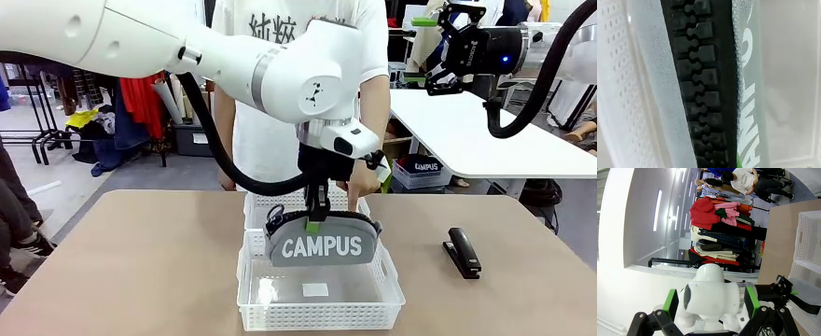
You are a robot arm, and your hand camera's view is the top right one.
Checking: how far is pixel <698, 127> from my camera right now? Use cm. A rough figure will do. approximately 10 centimetres
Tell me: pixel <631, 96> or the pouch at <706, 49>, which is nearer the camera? the pouch at <706, 49>
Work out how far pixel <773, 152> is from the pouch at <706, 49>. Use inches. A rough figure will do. approximately 10 inches
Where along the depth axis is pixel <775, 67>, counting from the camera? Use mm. approximately 282 millimetres
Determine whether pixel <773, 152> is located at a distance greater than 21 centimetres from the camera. yep
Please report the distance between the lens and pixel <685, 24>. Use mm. approximately 91 millimetres
